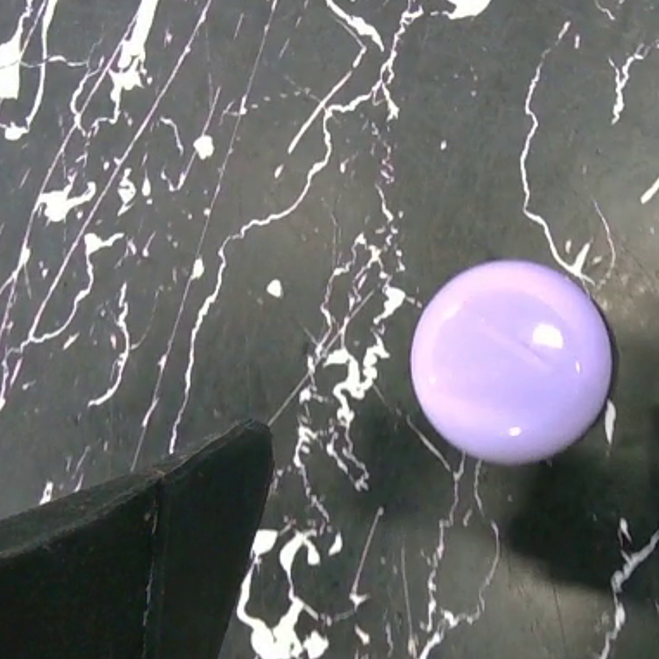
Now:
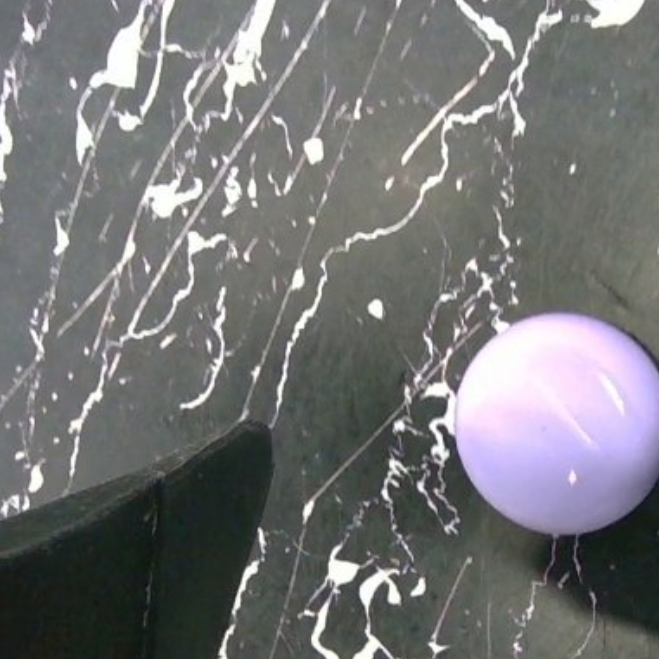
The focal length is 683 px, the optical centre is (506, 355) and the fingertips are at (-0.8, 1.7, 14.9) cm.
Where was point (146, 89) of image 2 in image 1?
[30, 99]
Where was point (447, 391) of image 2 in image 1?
[347, 357]
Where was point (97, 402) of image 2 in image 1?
[0, 410]
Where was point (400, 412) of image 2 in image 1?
[305, 382]
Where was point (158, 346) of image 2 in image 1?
[60, 348]
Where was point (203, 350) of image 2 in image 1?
[107, 346]
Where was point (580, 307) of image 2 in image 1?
[460, 267]
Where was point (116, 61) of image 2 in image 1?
out of view
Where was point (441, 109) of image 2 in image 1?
[321, 101]
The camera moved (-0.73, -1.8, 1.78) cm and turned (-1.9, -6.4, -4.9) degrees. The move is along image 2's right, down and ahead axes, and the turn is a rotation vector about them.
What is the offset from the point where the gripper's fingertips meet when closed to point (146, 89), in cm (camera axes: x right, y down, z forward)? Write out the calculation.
Same point in image 1: (30, 99)
Lens distortion: small
Without the rotation = (30, 99) rotated by (1.9, 6.4, 4.9) degrees = (153, 56)
Shift in y = 56 − 89 = -33 px
Pixels from centre = 56 − 355 = -299 px
Depth = (focal length × move down − pixels from centre × move ahead) ÷ shift = (683 × (-1.8) − (-299) × 1.78) ÷ (-33) = (-1229.4 − (-532.22)) ÷ (-33) = -697.18 ÷ (-33) = 21.1 cm
Right of the camera ≈ -11.2 cm
Down from the camera ≈ -8.4 cm
Offset = (right, down, depth) − fingertips = (-11.2, -8.4, 21.1) − (-0.8, 1.7, 14.9) = (-10.4, -10.1, 6.2) cm
Between the fingers? no
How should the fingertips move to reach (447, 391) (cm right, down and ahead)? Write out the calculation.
Same point in image 1: (347, 357)
Lens distortion: small
Without the rotation = (347, 357) rotated by (1.9, 6.4, 4.9) degrees = (427, 324)
Shift in y = 324 − 391 = -67 px
Pixels from centre = 324 − 355 = -31 px
Depth = (focal length × move down − pixels from centre × move ahead) ÷ shift = (683 × (-1.8) − (-31) × 1.78) ÷ (-67) = (-1229.4 − (-55.18)) ÷ (-67) = -1174.22 ÷ (-67) = 17.5 cm
Right of the camera = (x − centre x) × depth ÷ focal length = (447 − 506) × 17.5 ÷ 683 = -1.5 cm
Down from the camera = (y − centre y) × depth ÷ focal length = (391 − 355) × 17.5 ÷ 683 = 0.9 cm
Offset = (right, down, depth) − fingertips = (-1.5, 0.9, 17.5) − (-0.8, 1.7, 14.9) = (-0.7, -0.8, 2.6) cm
Between the fingers? no
